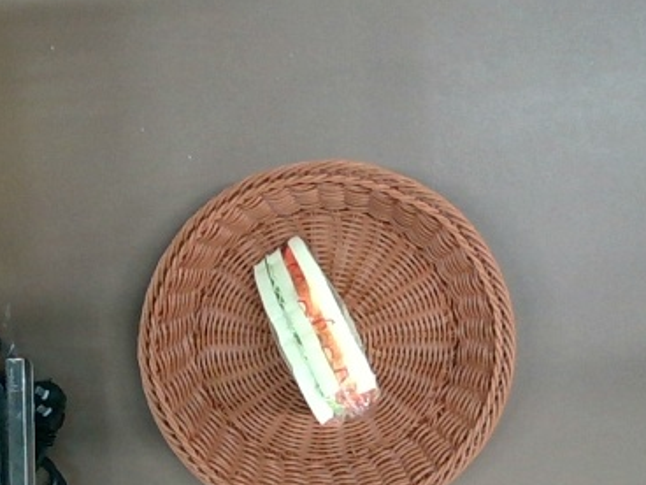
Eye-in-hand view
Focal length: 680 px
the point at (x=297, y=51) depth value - 0.558 meters.
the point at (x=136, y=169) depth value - 0.564 meters.
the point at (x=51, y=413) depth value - 0.555 meters.
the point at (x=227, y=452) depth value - 0.553 meters.
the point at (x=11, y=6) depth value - 0.552 meters.
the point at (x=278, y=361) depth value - 0.565 meters.
